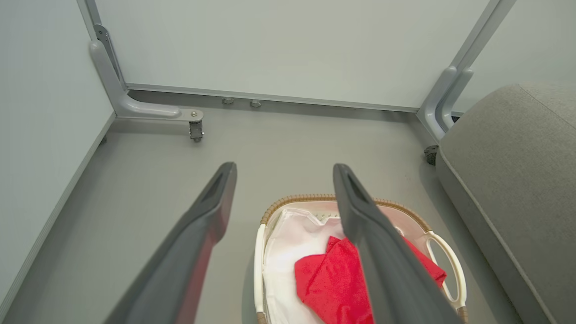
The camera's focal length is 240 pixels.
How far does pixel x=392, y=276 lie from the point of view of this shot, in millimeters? It's about 62 millimeters away.
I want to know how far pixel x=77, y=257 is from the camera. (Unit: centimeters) Depth: 42.0 centimeters.
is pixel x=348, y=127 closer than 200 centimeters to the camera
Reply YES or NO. YES.
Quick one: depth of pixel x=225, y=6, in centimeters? Looks like 53.6 centimeters.
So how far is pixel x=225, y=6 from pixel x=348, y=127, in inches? Around 20.0 inches, point to point.
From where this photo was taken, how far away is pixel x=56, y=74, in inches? I'd estimate 14.3 inches.
